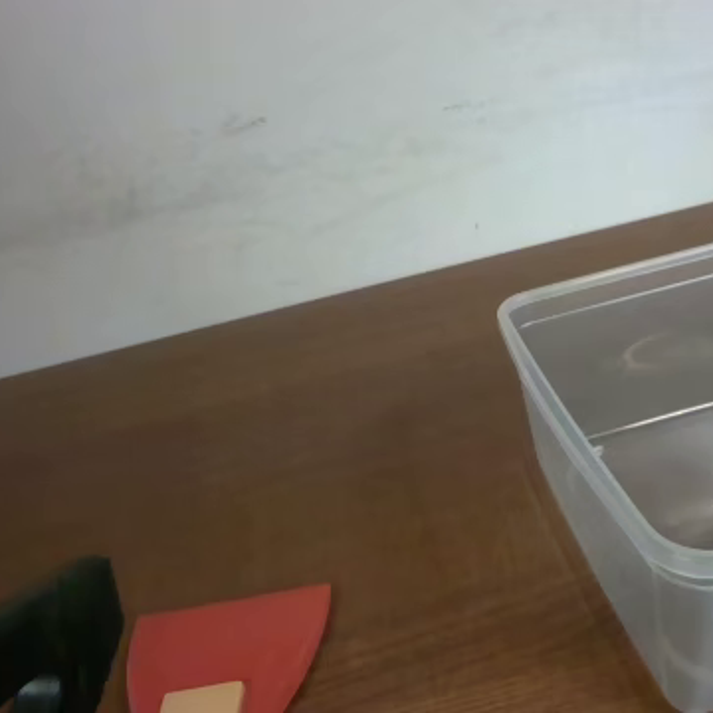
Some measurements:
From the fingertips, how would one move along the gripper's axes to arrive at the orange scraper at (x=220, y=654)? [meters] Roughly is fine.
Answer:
left by 0.09 m, down by 0.17 m, forward by 0.13 m
